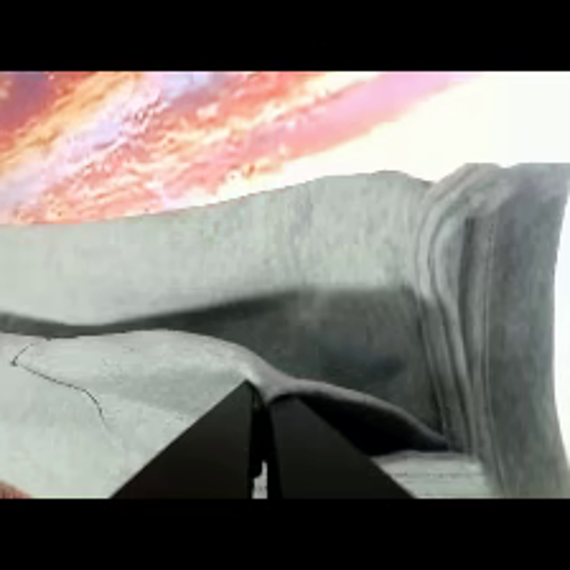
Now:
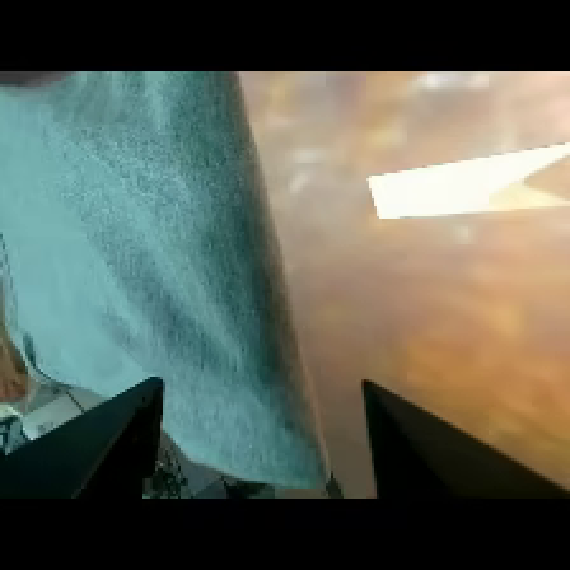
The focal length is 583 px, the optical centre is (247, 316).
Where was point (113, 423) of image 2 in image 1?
on the gripper
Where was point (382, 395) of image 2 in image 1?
on the gripper
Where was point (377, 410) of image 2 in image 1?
on the gripper
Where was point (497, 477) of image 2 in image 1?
on the gripper
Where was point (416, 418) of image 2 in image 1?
on the gripper
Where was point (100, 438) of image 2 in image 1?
on the gripper
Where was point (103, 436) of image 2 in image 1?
on the gripper
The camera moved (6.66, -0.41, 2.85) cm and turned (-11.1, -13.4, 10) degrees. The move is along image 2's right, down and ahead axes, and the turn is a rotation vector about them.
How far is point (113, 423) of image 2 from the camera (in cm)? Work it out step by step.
Same point in image 1: it moves with the camera, so can't triangulate
Estimated depth ≈ 12.9 cm
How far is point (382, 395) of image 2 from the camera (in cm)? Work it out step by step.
Same point in image 1: it moves with the camera, so can't triangulate
Estimated depth ≈ 15.2 cm
